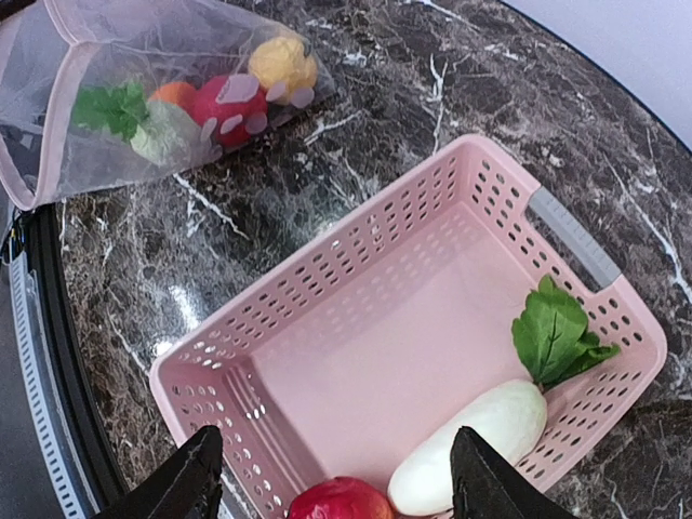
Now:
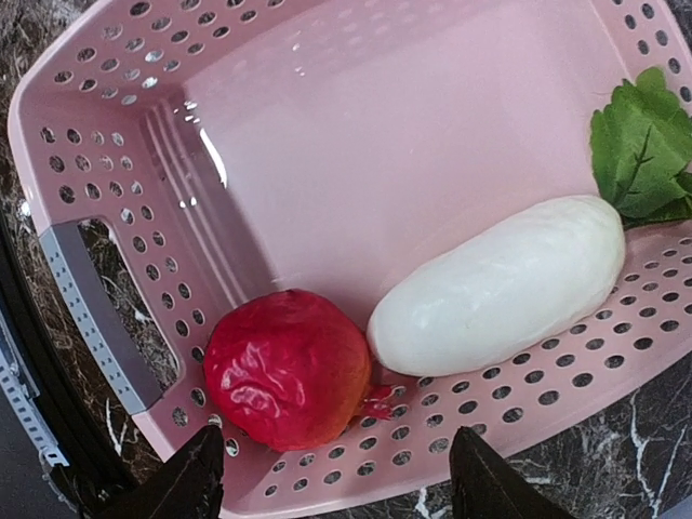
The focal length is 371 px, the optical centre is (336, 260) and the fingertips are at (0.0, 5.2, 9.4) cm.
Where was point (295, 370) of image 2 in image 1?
[345, 516]
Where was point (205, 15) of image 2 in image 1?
[264, 318]
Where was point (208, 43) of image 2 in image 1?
[265, 331]
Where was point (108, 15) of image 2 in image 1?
[215, 325]
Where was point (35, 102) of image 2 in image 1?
[167, 370]
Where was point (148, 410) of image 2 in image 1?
out of view
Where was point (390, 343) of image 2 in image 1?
[402, 497]
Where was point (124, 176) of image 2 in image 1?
[221, 415]
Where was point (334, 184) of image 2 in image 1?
[354, 408]
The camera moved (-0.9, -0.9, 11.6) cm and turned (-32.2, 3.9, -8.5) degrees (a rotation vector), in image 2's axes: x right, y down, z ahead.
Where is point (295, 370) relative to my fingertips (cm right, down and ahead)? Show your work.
Match in image 1: (345, 516)
Lens distortion: too large to triangulate
Depth by eye ~ 12.9 cm
Right of the camera ~ -1.4 cm
Down from the camera ~ 4.0 cm
From the fingertips = (right, down, depth) - fingertips = (-1.4, 4.0, 12.9) - (0.0, 5.2, 9.4) = (-1.4, -1.2, 3.5) cm
Would closing now pinch that exact spot? no
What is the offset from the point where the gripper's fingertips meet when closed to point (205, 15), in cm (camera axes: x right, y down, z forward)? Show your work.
Match in image 1: (264, 318)
Lens distortion: too large to triangulate
Depth by eye ~ 12.9 cm
Right of the camera ~ -5.6 cm
Down from the camera ~ -10.5 cm
From the fingertips = (right, down, depth) - fingertips = (-5.6, -10.5, 12.9) - (0.0, 5.2, 9.4) = (-5.6, -15.7, 3.5) cm
Would closing now pinch that exact spot? no
